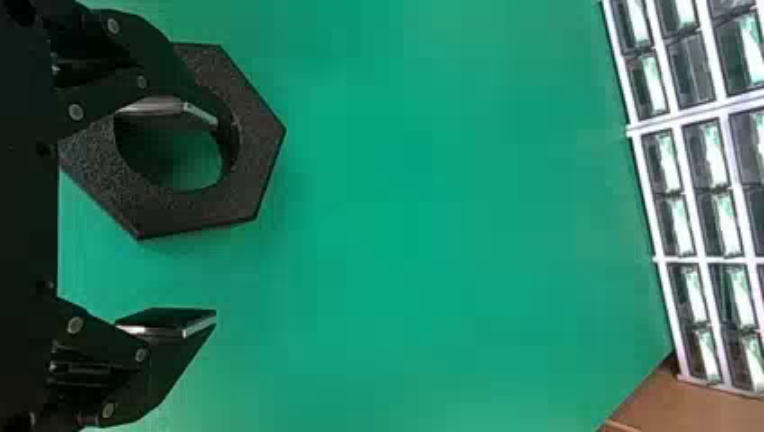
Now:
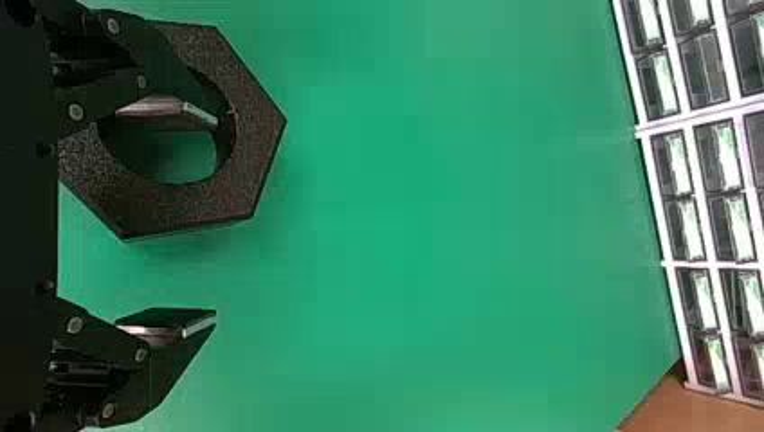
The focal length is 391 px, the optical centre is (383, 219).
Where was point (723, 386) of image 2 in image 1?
[714, 377]
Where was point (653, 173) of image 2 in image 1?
[644, 172]
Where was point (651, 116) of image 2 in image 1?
[641, 115]
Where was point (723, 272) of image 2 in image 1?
[712, 267]
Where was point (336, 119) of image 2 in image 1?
[335, 125]
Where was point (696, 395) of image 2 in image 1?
[688, 386]
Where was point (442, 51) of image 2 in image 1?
[436, 57]
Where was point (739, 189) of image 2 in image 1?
[726, 186]
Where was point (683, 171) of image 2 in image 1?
[673, 169]
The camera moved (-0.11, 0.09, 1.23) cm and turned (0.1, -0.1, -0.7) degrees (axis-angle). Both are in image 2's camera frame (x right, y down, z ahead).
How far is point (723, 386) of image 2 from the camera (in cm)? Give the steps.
In image 1: (714, 377)
Lens distortion: small
With the camera's turn undone = (714, 377) rotated by (-0.1, 0.1, 0.7) degrees = (713, 382)
Shift in x = 713 - 723 = -10 px
Pixels from centre = 713 - 383 = 330 px
Depth = (focal length * move right - pixels from centre * move ahead) / shift = (391 * (-0.11) - 330 * 1.23) / (-10) = (-43.01 - 405.9) / (-10) = -448.91 / (-10) = 44.9 cm
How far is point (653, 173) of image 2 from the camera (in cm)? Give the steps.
In image 1: (644, 172)
Lens distortion: small
With the camera's turn undone = (644, 172) rotated by (-0.1, 0.1, 0.7) degrees = (645, 176)
Shift in x = 645 - 653 = -8 px, too small to triangulate
Depth by eye ≈ 46.0 cm
